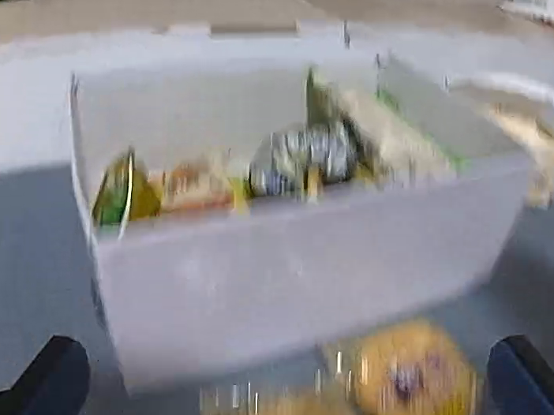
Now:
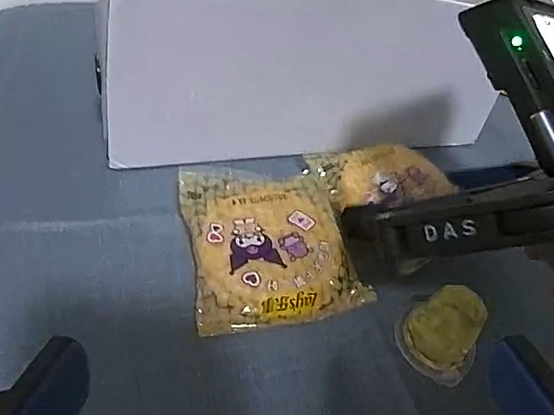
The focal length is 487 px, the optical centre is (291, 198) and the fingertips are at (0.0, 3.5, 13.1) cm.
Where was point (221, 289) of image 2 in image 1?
out of view
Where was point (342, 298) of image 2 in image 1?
out of view
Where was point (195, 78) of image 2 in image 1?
[199, 315]
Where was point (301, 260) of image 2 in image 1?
out of view
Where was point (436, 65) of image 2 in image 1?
[444, 237]
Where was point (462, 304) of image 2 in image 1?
out of view
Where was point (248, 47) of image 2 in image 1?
[249, 280]
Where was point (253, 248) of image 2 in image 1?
out of view
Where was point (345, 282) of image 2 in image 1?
out of view
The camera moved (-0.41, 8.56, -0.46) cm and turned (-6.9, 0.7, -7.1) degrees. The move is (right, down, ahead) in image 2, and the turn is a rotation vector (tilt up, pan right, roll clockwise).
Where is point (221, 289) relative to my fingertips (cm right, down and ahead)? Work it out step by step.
Match in image 1: out of view, so can't triangulate
Depth by eye ~ 21.0 cm
Right of the camera = (x - centre x) * depth / focal length = (221 - 291) * 21.0 / 487 = -3.0 cm
Down from the camera = (y - centre y) * depth / focal length = (289 - 198) * 21.0 / 487 = 3.9 cm
Offset = (right, down, depth) - fingertips = (-3.0, 3.9, 21.0) - (0.0, 3.5, 13.1) = (-3.0, 0.4, 7.9) cm
Is that point where the fingertips would close? no
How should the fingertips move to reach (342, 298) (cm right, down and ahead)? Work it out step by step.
Match in image 1: out of view, so can't triangulate
Depth by eye ~ 22.8 cm
Right of the camera = (x - centre x) * depth / focal length = (342 - 291) * 22.8 / 487 = 2.4 cm
Down from the camera = (y - centre y) * depth / focal length = (298 - 198) * 22.8 / 487 = 4.7 cm
Offset = (right, down, depth) - fingertips = (2.4, 4.7, 22.8) - (0.0, 3.5, 13.1) = (2.4, 1.2, 9.7) cm
Is that point where the fingertips would close? no
